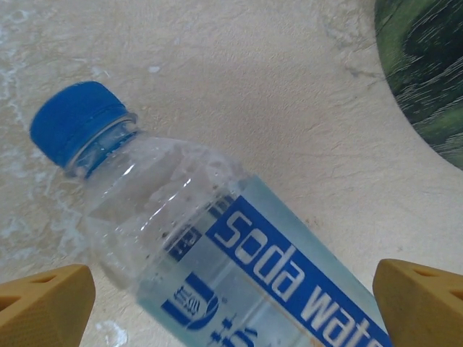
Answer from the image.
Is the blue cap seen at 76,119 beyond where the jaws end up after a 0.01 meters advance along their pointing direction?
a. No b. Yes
b
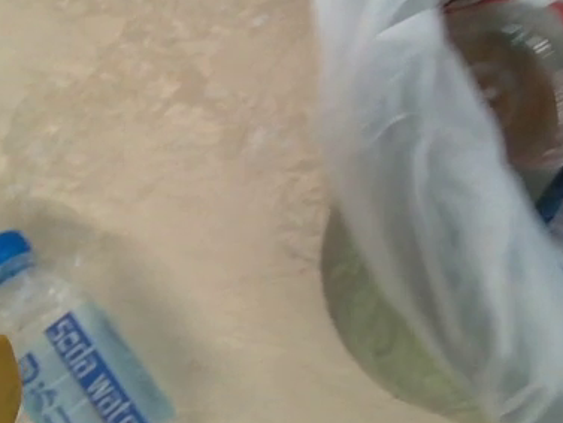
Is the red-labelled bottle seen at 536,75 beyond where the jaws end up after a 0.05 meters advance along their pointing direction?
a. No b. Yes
b
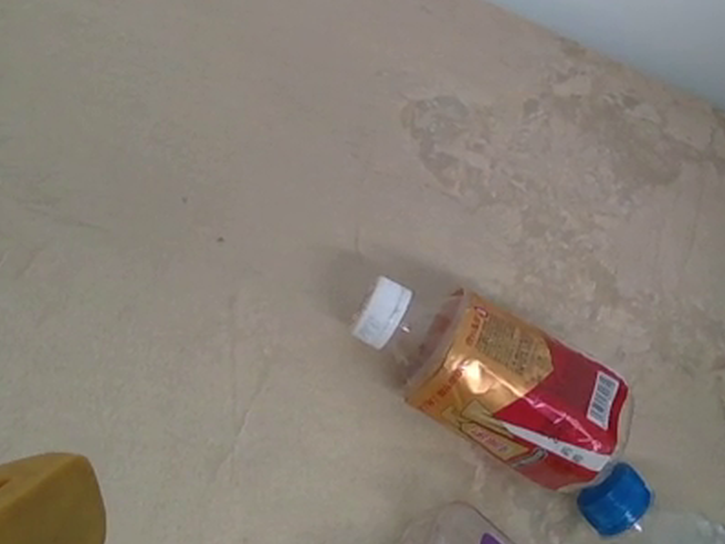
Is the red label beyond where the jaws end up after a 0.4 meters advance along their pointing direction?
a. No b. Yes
a
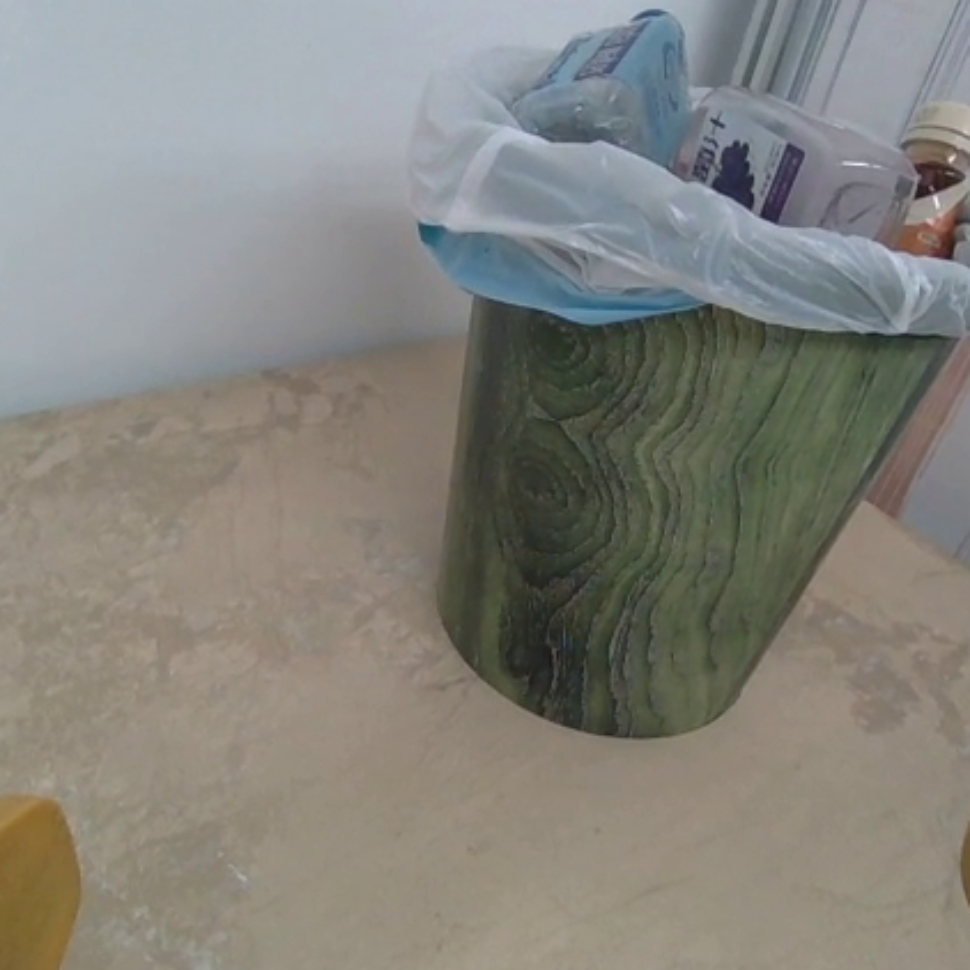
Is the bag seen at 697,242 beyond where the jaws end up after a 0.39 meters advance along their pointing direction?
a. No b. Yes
a
